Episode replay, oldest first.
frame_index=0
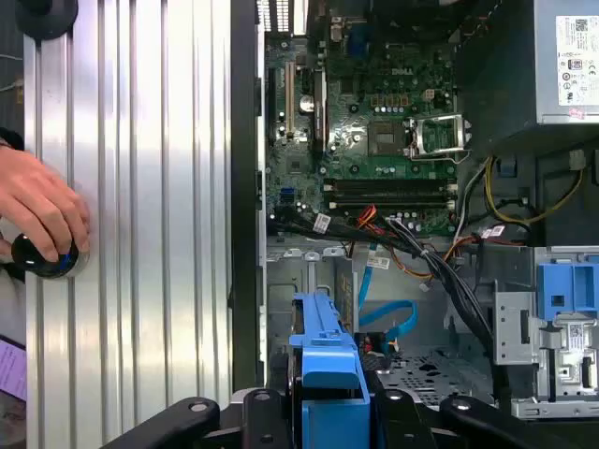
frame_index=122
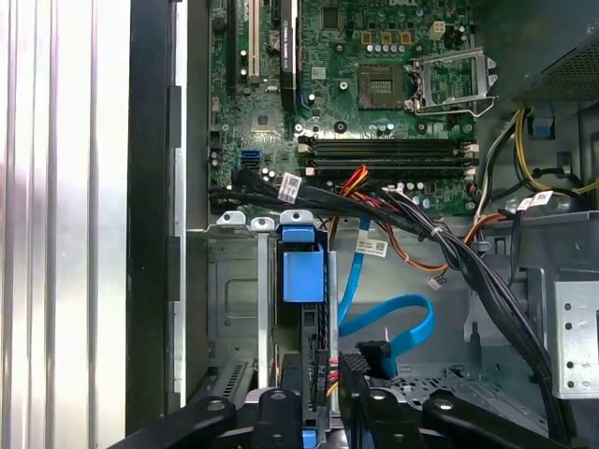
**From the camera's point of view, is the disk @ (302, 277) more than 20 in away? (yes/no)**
no

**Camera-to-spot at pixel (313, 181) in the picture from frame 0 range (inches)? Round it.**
It's about 18 in away.

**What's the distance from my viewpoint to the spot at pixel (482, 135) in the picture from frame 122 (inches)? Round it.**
That's 14 in.

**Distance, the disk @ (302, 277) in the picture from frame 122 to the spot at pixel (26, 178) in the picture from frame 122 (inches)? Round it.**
Looks like 12 in.

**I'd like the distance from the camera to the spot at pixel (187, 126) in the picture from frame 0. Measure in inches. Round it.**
18 in or so.

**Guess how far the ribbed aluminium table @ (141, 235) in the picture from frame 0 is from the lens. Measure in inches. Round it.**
The depth is 18 in.

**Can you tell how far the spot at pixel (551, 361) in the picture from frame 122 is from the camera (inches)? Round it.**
Estimated at 8 in.

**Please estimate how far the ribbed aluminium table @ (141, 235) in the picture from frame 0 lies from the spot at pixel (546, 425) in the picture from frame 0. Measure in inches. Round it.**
I get 18 in.

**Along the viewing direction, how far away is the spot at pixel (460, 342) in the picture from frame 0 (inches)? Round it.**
Looks like 18 in.

